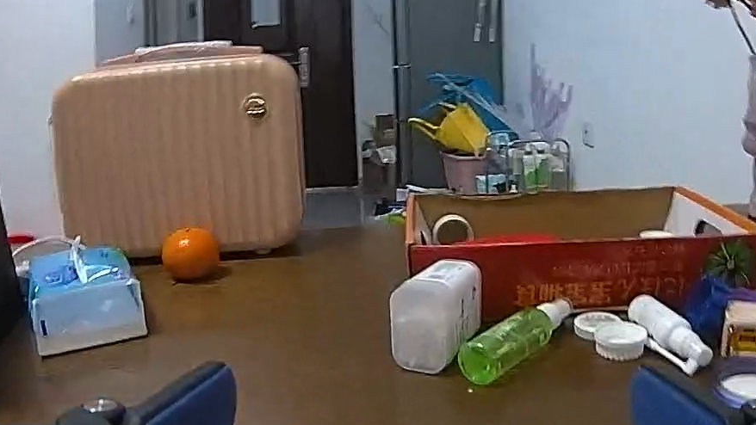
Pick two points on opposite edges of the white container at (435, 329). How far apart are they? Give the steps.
Real size ≈ 8.3 cm
Edge pixels: (435, 263), (435, 374)
Size in the image = 374 - 263 = 111 px
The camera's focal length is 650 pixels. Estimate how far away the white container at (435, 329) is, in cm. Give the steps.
Distance = focal length * real size / size in the image = 650 * 8.3 / 111 = 48.6 cm
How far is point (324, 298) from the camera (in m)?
0.61
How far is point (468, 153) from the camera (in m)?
2.94
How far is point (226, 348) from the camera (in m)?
0.50
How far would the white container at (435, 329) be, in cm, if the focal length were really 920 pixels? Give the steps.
Distance = focal length * real size / size in the image = 920 * 8.3 / 111 = 68.8 cm
